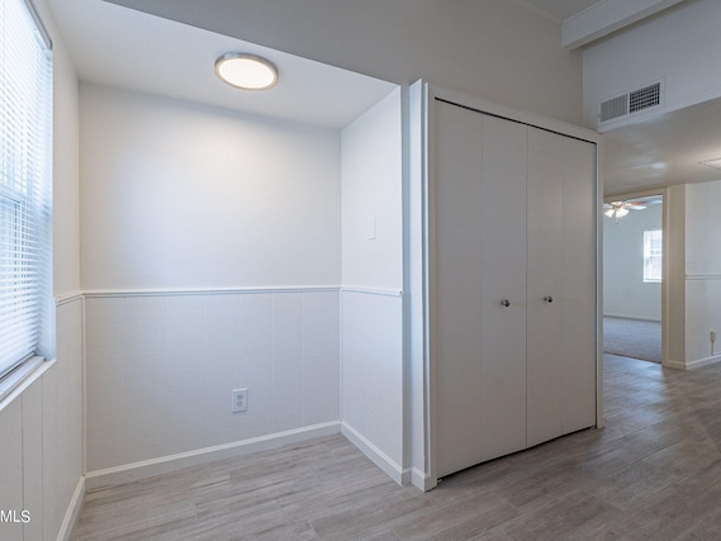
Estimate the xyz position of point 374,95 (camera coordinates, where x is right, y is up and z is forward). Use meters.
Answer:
(0.07, 0.98, 2.03)

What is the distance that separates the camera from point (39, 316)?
133 centimetres

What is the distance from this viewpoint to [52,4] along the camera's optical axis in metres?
1.30

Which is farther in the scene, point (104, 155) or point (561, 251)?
point (561, 251)

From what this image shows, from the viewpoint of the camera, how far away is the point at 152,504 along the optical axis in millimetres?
1713

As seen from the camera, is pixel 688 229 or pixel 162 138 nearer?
pixel 162 138

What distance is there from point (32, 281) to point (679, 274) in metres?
5.69

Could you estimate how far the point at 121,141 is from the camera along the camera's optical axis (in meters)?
1.88

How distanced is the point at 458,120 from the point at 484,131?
0.20 metres

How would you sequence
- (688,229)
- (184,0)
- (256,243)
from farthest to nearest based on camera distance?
(688,229), (256,243), (184,0)

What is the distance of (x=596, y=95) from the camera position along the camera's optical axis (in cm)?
265

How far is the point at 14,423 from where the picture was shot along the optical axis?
38.2 inches

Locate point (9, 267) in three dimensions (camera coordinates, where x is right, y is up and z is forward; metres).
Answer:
(-1.11, 0.01, 1.09)

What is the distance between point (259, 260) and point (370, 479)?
4.67 feet

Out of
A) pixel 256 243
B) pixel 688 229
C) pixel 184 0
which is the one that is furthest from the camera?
pixel 688 229

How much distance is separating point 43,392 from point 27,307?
31 centimetres

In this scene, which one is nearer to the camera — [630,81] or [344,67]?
[344,67]

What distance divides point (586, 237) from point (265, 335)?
7.50 ft

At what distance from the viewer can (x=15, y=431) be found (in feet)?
3.21

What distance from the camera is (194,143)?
6.77 feet

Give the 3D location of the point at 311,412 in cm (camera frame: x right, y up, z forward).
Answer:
(-34, -95, 241)

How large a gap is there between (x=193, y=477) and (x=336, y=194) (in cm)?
191

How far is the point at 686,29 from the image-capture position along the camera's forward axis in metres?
2.24
